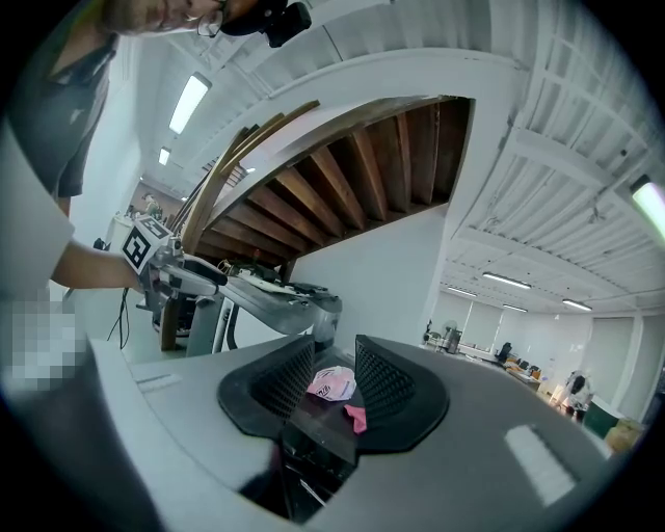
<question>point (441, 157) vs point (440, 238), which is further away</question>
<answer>Of point (441, 157) and point (440, 238), the more remote from the camera is point (440, 238).</answer>
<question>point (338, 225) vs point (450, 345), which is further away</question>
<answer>Of point (338, 225) and point (450, 345), the more remote from the camera is point (450, 345).</answer>
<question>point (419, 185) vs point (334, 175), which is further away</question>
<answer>Of point (419, 185) and point (334, 175), the more remote from the camera is point (419, 185).</answer>
